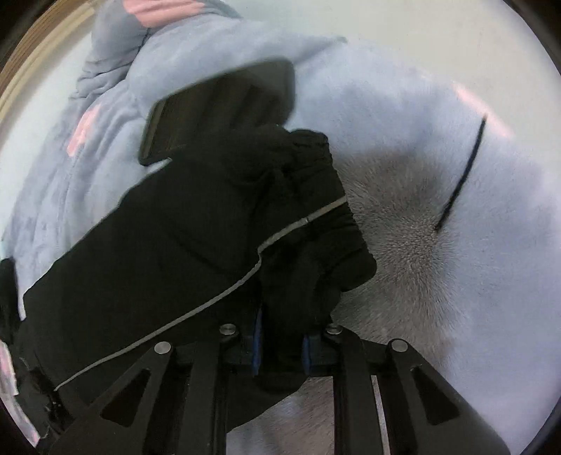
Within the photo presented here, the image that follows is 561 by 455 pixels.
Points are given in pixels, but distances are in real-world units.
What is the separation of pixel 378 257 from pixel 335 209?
4.1cm

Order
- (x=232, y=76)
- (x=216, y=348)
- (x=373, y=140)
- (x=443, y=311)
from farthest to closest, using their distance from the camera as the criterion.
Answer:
(x=232, y=76) > (x=373, y=140) > (x=443, y=311) > (x=216, y=348)

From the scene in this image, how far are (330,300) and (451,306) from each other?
0.236ft

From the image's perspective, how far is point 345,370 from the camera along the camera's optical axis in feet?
0.181

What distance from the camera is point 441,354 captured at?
0.080m

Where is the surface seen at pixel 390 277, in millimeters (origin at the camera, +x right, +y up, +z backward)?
(59, -24, -102)

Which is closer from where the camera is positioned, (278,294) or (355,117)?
(278,294)

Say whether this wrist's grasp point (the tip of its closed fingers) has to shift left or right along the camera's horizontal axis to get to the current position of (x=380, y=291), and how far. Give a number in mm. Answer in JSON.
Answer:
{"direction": "right", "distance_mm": 52}

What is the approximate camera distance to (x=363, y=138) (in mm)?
111

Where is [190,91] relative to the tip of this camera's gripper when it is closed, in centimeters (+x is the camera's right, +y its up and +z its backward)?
(-8.1, 16.3, -2.2)

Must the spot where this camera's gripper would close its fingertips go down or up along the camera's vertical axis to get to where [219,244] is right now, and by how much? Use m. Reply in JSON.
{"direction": "up", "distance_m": 0.031}

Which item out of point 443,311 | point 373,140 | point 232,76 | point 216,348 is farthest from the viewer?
point 232,76

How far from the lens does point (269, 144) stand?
9.2cm

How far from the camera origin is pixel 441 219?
9.5cm

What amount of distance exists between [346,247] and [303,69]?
0.415ft

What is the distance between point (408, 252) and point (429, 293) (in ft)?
0.086

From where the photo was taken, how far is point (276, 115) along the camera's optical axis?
0.419 ft

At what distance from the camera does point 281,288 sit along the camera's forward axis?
0.089 metres

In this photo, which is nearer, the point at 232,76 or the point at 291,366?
the point at 291,366

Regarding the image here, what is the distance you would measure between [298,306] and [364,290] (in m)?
0.042

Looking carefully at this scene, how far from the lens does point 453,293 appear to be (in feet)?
0.280

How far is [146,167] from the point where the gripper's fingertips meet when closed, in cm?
16.1

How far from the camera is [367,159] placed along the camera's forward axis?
0.112 metres

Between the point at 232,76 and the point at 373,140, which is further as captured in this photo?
the point at 232,76

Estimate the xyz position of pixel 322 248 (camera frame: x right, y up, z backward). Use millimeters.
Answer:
(18, -7, -90)

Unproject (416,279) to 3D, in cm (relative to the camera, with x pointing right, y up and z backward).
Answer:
(7.3, -2.6, -9.8)

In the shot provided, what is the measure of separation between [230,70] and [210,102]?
0.114 feet
